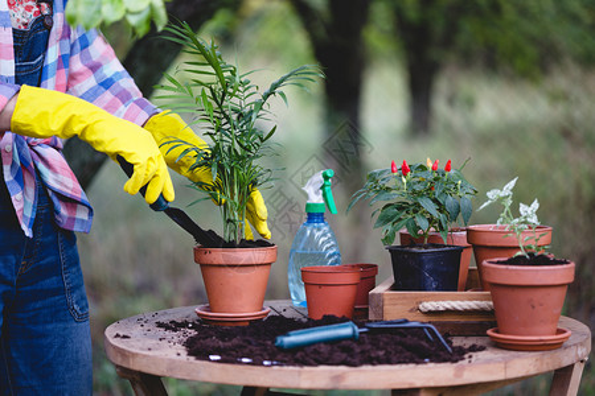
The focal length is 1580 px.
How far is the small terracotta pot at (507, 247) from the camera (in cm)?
270.3
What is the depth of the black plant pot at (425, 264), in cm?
266.0
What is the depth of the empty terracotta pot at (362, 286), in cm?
277.0
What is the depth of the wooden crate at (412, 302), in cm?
262.6
